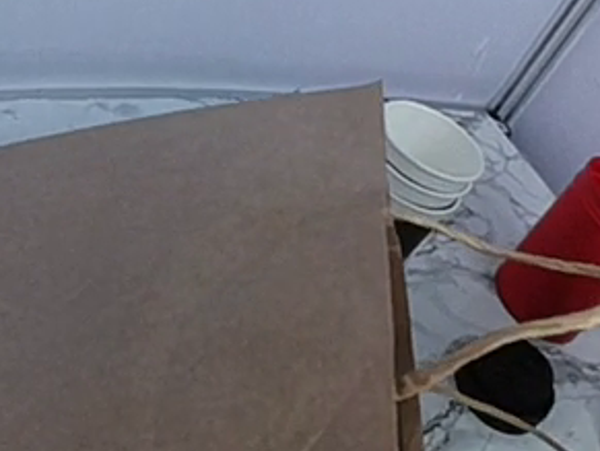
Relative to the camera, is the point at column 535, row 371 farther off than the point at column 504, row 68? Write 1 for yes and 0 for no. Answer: 0
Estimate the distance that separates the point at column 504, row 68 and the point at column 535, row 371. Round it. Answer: 0.51 m
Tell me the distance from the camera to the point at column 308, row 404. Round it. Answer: 0.13 m
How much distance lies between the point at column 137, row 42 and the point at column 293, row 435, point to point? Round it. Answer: 0.58 m
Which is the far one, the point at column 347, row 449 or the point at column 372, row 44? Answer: the point at column 372, row 44
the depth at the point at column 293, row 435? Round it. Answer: 0.13 m
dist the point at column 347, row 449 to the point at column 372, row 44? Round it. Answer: 0.71 m
